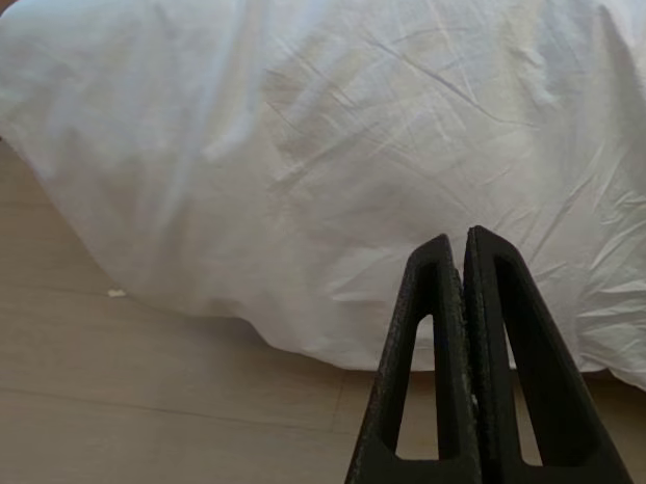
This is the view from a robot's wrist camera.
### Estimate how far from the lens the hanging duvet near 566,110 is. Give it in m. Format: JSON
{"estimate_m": 0.549}

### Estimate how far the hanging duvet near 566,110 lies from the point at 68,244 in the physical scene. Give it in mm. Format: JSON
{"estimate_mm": 980}

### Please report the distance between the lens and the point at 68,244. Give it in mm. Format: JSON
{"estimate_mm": 1275}

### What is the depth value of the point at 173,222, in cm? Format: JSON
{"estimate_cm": 71.6}

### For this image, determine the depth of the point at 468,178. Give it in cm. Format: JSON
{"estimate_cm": 58.8}

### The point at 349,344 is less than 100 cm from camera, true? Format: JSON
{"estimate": true}

